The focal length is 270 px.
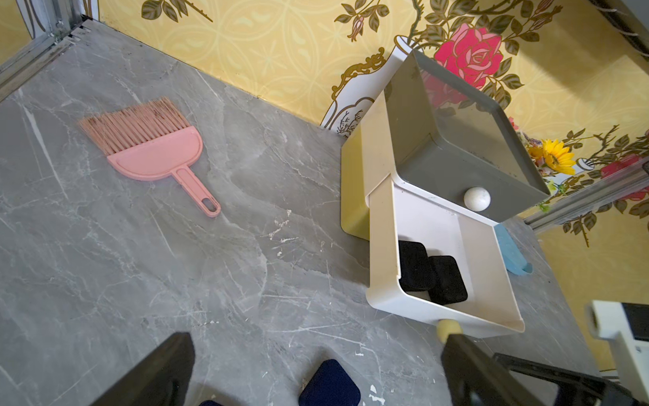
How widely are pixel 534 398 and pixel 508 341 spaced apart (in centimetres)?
56.4

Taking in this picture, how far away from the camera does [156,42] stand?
46.3cm

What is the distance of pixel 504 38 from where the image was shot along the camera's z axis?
46.7cm

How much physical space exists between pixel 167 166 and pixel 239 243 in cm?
14.0

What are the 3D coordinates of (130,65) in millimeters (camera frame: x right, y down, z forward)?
(-315, -210, 413)

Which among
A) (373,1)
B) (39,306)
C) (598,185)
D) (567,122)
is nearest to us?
(39,306)

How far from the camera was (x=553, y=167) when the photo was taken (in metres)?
0.501

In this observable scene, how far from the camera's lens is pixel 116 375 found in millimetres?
237

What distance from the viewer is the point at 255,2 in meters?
0.419

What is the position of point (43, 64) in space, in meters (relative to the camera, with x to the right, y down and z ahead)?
(-0.395, -0.181, 0.351)

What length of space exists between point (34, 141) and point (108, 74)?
14.6 centimetres

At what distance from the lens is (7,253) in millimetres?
241

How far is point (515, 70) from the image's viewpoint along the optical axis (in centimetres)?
50.9

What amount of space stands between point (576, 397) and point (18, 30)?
78.2cm

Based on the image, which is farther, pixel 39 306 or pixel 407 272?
pixel 407 272

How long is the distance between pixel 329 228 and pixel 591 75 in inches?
22.14

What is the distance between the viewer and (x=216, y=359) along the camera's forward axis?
0.280m

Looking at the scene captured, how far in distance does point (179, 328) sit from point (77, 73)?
0.372 m

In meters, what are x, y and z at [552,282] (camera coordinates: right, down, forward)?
(0.580, 0.189, 0.705)

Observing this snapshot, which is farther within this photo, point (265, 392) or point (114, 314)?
point (265, 392)

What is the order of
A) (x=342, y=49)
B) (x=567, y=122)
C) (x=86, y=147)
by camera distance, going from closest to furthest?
1. (x=86, y=147)
2. (x=342, y=49)
3. (x=567, y=122)

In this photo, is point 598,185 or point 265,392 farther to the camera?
point 598,185

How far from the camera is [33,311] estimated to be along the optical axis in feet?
0.759
